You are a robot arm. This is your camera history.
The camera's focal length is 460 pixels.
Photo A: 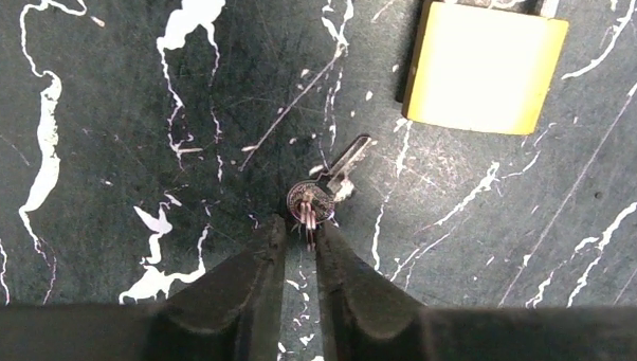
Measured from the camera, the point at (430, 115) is 123 millimeters away.
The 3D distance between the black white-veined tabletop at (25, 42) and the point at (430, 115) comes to 114 millimeters.
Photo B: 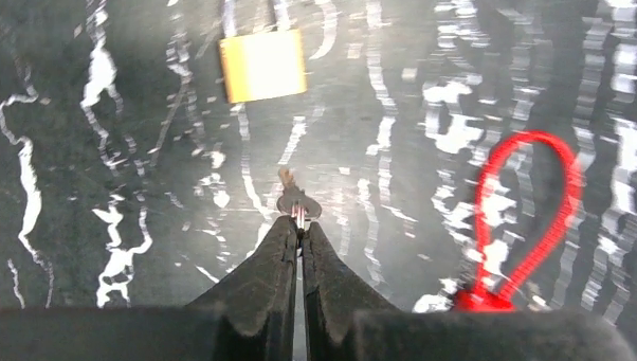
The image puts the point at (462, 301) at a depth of 291 millimeters.
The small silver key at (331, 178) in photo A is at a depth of 144 millimeters.
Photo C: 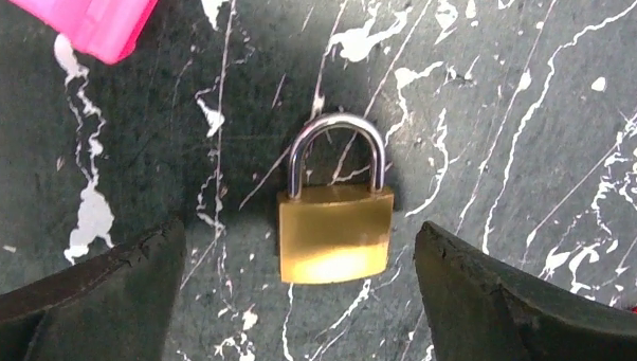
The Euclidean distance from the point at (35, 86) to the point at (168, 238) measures 54 millimeters.
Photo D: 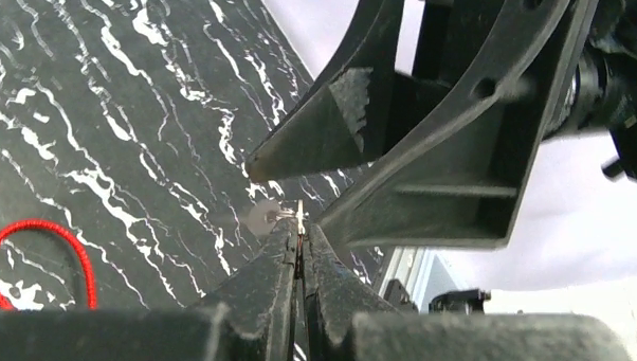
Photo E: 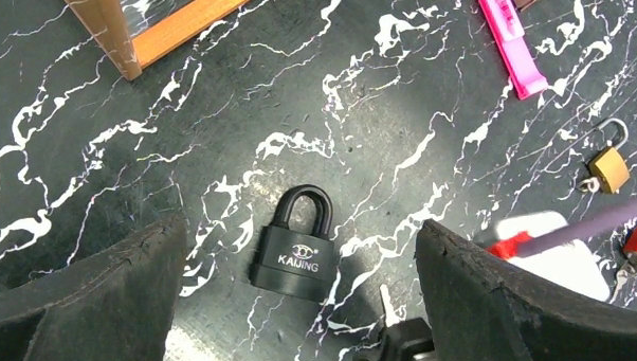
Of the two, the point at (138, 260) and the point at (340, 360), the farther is the point at (340, 360).
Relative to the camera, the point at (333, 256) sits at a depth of 379 millimeters.
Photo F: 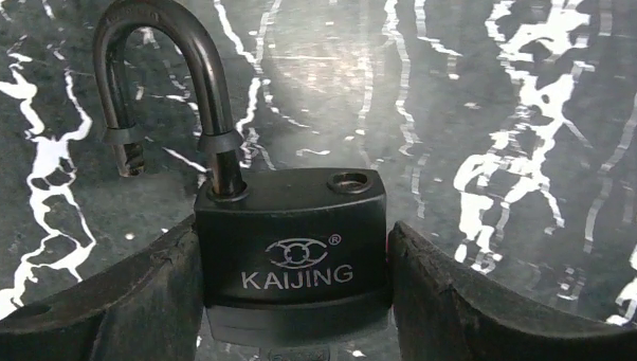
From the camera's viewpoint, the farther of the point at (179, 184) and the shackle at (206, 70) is the point at (179, 184).
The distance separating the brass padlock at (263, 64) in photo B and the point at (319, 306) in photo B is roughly 163 millimeters.
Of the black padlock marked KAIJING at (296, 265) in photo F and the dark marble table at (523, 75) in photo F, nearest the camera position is the black padlock marked KAIJING.
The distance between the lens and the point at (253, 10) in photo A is 122 millimeters.
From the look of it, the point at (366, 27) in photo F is 177 millimeters from the camera.
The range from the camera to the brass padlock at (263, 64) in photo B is 219 millimeters.
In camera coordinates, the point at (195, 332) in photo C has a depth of 174 millimeters.
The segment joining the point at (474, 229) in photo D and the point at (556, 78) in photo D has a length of 65 millimeters.
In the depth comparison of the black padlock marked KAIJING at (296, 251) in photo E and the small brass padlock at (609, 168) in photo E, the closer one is the black padlock marked KAIJING.
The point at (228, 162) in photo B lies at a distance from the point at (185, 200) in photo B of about 30 millimeters.
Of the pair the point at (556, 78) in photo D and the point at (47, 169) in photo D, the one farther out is the point at (47, 169) in photo D.
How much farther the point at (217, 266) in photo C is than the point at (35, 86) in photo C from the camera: 40 millimeters.
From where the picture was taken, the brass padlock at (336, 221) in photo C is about 143 millimeters away.
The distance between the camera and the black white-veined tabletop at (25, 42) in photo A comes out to 123 millimeters.
